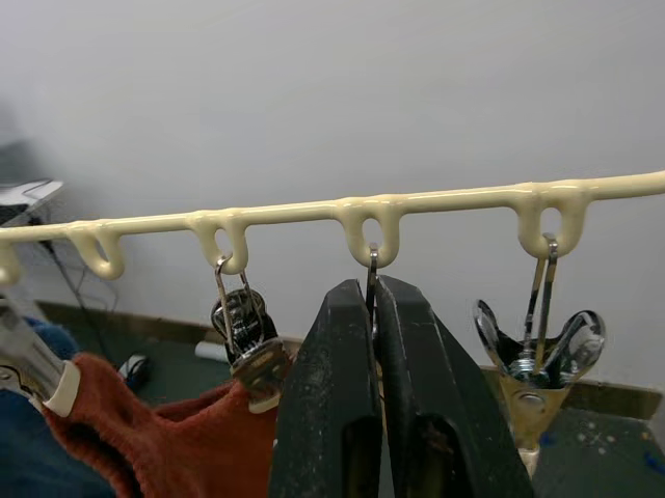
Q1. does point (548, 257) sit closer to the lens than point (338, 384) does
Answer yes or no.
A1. no

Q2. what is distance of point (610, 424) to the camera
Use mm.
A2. around 878 mm

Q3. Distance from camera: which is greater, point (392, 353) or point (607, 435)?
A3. point (607, 435)

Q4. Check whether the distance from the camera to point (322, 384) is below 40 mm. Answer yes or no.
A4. no

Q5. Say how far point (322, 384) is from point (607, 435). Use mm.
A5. around 1077 mm

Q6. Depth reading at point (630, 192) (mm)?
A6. around 109 mm

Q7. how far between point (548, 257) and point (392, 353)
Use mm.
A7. around 76 mm

